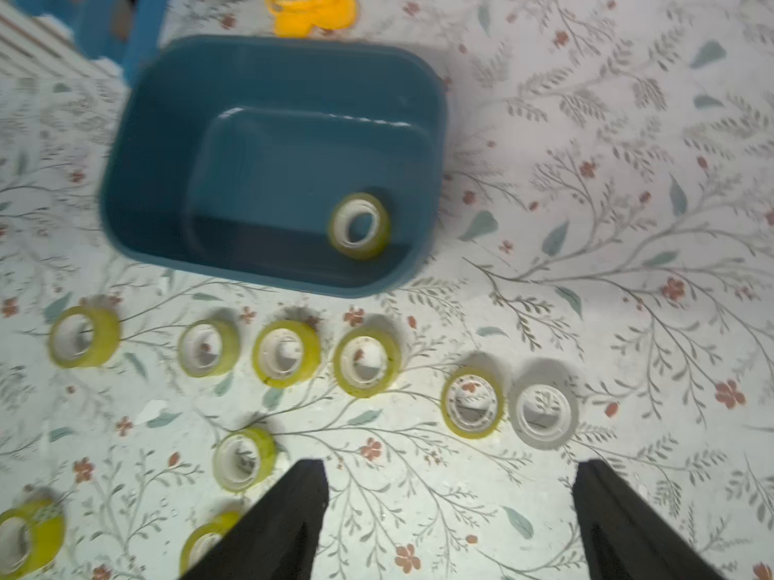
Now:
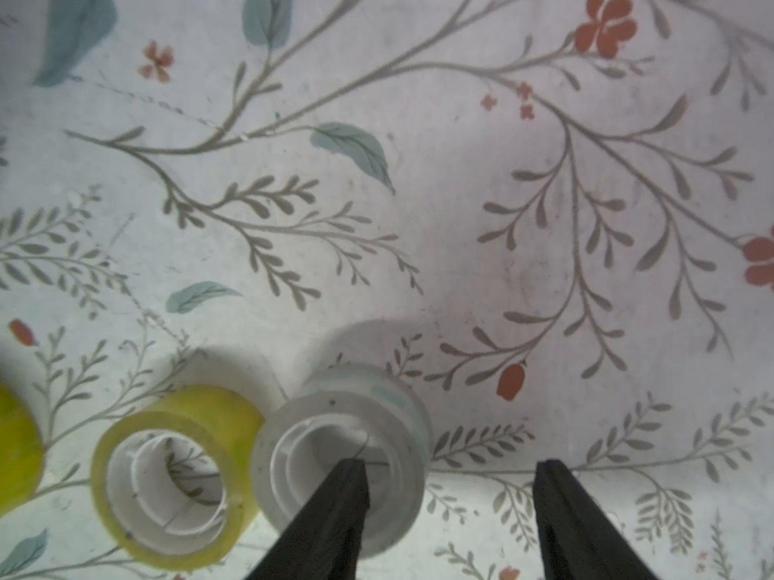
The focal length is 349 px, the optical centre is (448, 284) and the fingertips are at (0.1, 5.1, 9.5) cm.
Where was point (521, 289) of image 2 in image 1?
[623, 372]
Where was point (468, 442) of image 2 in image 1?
[587, 430]
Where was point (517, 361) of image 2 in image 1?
[616, 401]
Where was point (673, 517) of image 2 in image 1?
[672, 496]
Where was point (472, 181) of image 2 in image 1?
[613, 325]
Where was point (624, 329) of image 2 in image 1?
[663, 402]
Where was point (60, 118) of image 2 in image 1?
[462, 252]
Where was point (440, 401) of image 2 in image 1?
[579, 408]
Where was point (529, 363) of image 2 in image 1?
[620, 404]
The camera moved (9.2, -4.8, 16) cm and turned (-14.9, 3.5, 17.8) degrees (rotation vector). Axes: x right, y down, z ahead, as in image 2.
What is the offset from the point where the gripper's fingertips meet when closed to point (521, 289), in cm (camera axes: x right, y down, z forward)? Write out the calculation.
In image 1: (623, 372)
Lens distortion: small
Without the rotation = (623, 372) rotated by (14.9, -3.5, -17.8) degrees = (599, 228)
Shift in x = 599 - 521 = 78 px
Pixels from centre = 599 - 448 = 151 px
Depth = (focal length · move right - pixels from centre · move ahead) / shift = (349 · 9.2 - 151 · 16) / 78 = (3210.8 - 2416) / 78 = 794.8 / 78 = 10.2 cm
Right of the camera = (x - centre x) · depth / focal length = (521 - 448) · 10.2 / 349 = 2.1 cm
Down from the camera = (y - centre y) · depth / focal length = (289 - 284) · 10.2 / 349 = 0.1 cm
From the fingertips = (right, down, depth) - fingertips = (2.1, 0.1, 10.2) - (0.1, 5.1, 9.5) = (2.0, -5.0, 0.7) cm
Is that point where the fingertips would close? no
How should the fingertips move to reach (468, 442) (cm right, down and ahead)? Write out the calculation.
In image 1: (587, 430)
Lens distortion: small, but non-square pixels can throw off triangulation
Estimated depth ≈ 10.8 cm
Right of the camera ≈ 0.6 cm
Down from the camera ≈ 4.6 cm
From the fingertips = (right, down, depth) - fingertips = (0.6, 4.6, 10.8) - (0.1, 5.1, 9.5) = (0.5, -0.5, 1.3) cm
Is that point where the fingertips would close? maybe
